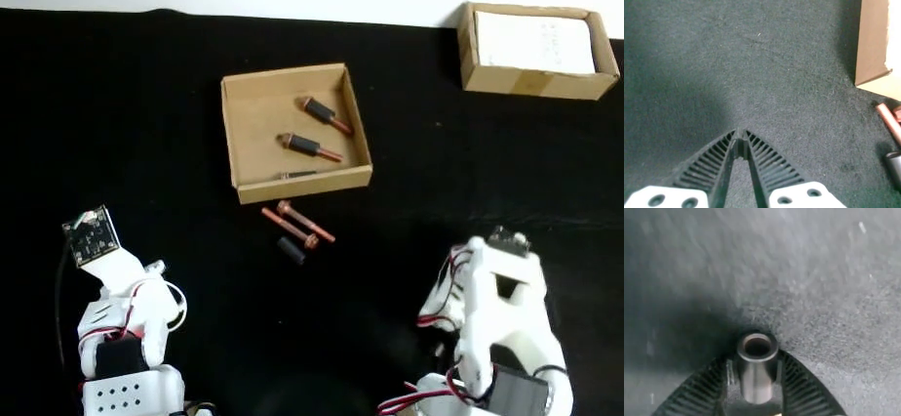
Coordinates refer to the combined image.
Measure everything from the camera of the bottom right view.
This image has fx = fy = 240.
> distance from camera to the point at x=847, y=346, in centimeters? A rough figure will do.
About 13 cm
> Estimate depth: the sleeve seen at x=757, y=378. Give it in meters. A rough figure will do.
About 0.11 m
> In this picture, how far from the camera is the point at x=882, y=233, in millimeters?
About 92 mm
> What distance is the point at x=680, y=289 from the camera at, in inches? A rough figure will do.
About 4 in
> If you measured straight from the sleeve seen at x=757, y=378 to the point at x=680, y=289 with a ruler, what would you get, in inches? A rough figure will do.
About 2 in
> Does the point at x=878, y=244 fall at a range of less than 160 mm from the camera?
Yes
